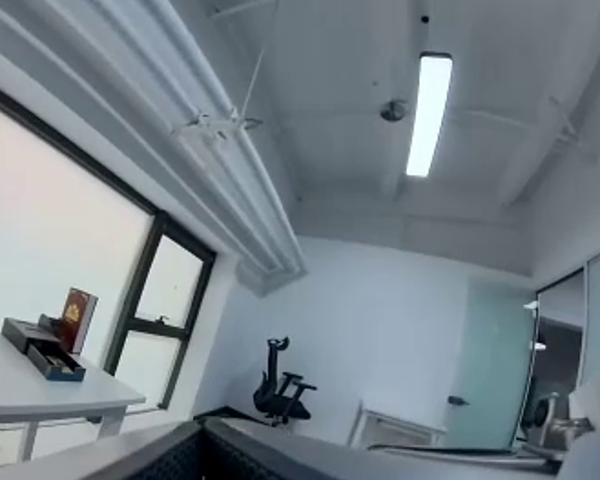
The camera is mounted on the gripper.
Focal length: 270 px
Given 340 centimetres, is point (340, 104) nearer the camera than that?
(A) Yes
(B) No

(A)

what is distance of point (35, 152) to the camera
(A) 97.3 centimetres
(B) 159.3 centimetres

(A)

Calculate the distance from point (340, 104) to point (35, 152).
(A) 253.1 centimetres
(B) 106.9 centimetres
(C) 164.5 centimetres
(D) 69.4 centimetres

(A)

